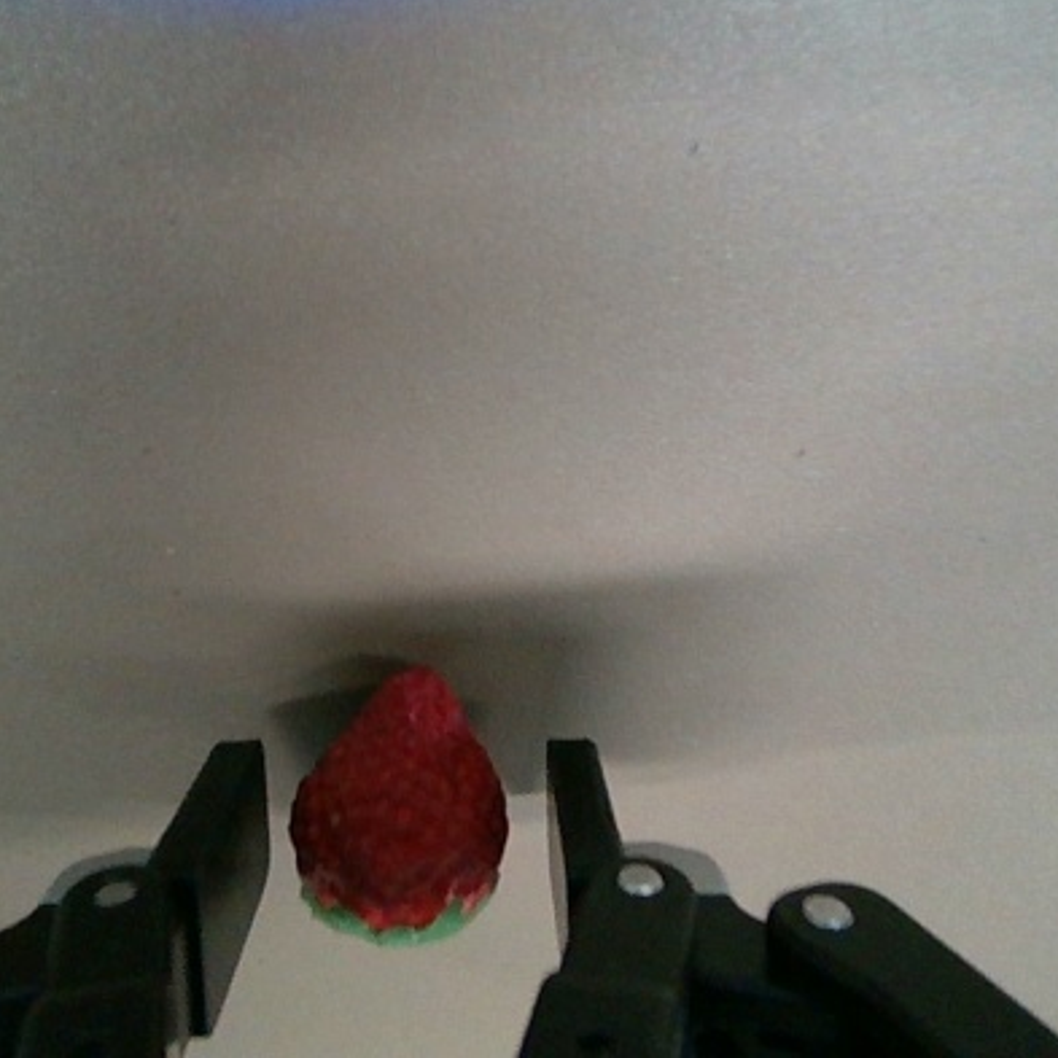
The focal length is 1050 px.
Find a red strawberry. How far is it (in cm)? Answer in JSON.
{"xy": [399, 827], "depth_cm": 14.3}
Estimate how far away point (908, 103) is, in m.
0.12
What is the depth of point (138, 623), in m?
0.15
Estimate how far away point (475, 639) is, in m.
0.16
